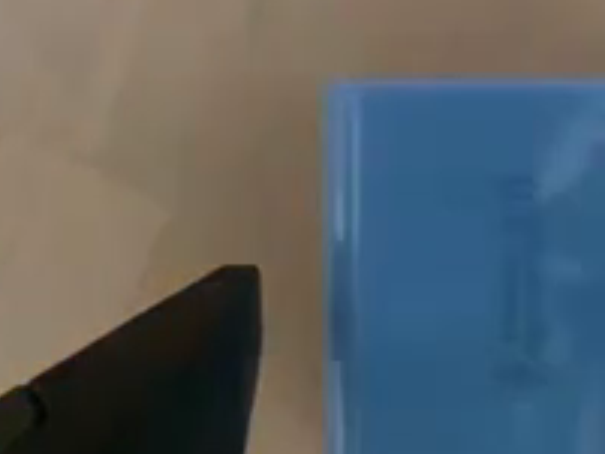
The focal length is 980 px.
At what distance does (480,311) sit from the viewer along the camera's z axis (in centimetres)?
10.6

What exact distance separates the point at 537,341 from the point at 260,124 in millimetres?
48

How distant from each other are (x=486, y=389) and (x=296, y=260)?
3.7 cm

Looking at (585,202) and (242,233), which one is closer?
(585,202)

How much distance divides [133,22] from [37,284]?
0.038 metres

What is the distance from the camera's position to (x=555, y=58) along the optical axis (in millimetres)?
128

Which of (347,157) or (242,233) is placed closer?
(347,157)

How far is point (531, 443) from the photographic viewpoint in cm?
10.8

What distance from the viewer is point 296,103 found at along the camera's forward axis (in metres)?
0.131

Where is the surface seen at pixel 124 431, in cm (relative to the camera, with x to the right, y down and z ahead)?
(-1.2, 1.4, 7.2)

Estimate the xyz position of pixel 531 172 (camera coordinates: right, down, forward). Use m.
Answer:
(0.025, -0.006, 0.104)

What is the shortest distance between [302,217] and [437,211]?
0.032 meters

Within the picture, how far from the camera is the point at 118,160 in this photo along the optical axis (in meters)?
0.134

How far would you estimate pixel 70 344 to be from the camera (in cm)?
13.9

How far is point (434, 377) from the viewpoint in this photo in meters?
0.108

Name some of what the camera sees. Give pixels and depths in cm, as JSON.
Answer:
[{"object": "blue block", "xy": [525, 314], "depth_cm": 10.6}]

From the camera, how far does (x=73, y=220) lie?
135 mm
